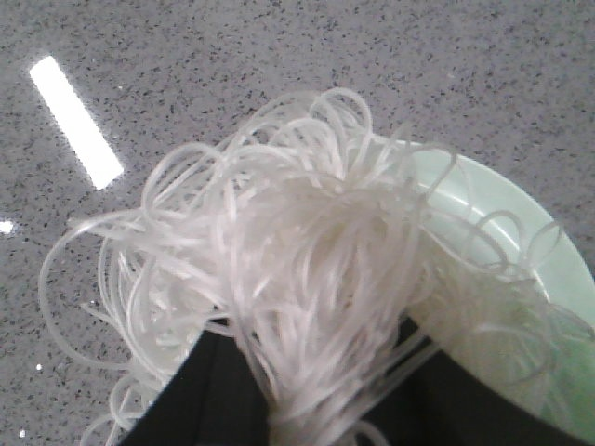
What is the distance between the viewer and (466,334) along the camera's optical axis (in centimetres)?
18.0

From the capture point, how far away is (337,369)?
3.44 inches

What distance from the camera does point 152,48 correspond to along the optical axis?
11.77 inches

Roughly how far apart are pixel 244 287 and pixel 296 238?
1.6 cm

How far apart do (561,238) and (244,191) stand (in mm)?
141

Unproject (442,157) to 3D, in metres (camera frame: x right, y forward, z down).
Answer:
(0.069, 0.213, -0.025)

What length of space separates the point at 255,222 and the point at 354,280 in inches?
1.08

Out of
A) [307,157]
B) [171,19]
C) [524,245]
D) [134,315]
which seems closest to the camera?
[307,157]

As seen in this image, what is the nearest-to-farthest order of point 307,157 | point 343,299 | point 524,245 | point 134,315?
point 343,299, point 307,157, point 134,315, point 524,245

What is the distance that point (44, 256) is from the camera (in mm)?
258

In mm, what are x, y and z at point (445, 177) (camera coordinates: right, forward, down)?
(69, 211, -16)

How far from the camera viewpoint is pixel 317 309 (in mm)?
94

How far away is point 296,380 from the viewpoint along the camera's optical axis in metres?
0.09

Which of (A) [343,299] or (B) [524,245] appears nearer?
(A) [343,299]

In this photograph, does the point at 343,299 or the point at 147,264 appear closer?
the point at 343,299

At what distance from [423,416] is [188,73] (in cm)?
25.6

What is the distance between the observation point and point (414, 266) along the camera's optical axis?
0.10m

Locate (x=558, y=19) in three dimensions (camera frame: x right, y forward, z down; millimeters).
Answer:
(143, 250, -104)

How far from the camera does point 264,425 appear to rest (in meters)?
0.08

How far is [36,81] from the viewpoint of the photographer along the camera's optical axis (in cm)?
30.8

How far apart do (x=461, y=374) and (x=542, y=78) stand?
0.691 ft

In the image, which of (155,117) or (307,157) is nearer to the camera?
(307,157)

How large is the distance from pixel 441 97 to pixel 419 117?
0.02 metres
